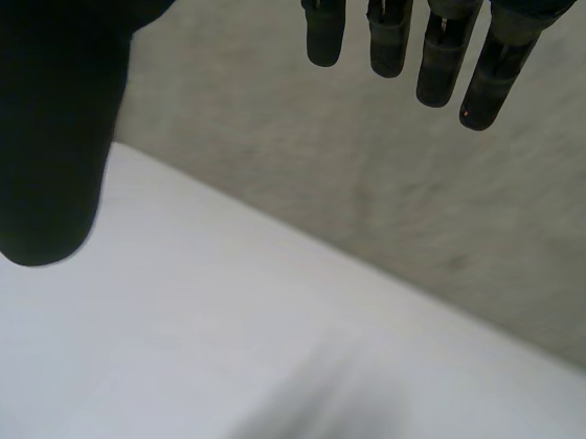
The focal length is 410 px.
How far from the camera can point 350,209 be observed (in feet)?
2.270

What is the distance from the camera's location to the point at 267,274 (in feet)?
1.829

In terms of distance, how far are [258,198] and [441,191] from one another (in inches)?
12.64

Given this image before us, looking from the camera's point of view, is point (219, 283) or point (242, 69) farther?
point (242, 69)

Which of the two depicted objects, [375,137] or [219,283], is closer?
[219,283]

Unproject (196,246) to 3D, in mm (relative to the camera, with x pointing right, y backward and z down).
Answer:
(-131, -566, 36)

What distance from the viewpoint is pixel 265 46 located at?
0.722 meters

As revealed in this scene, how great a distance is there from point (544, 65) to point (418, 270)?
0.340 metres

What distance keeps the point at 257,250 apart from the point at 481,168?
13.75 inches

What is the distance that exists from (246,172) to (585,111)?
1.748 feet

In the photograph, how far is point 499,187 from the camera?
589mm

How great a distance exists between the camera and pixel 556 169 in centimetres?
55.6

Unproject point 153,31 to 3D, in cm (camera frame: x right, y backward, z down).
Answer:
(-27.6, -82.5, -37.2)

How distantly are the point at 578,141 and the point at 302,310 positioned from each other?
0.432 m

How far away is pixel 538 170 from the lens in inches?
22.27

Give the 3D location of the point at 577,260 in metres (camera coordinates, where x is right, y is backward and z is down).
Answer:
(0.400, -0.563, 0.058)

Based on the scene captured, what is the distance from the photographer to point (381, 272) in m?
0.680

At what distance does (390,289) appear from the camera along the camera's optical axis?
0.622 metres

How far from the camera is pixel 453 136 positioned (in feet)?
1.983

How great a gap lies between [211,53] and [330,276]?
0.473 metres
